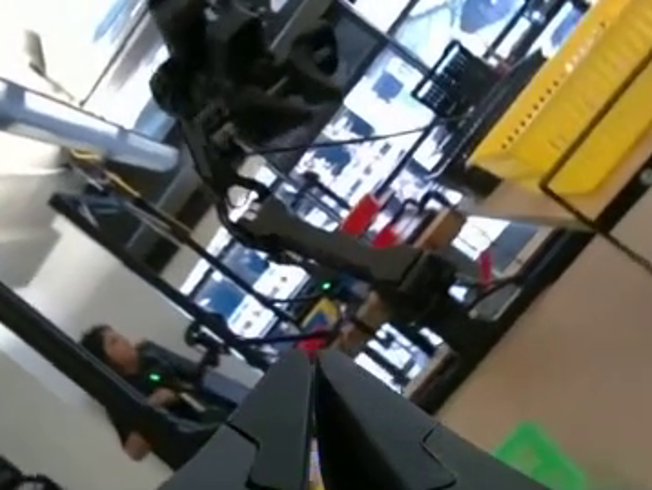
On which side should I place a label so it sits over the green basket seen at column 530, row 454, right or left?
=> right
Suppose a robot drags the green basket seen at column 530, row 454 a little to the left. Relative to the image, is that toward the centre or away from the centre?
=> toward the centre
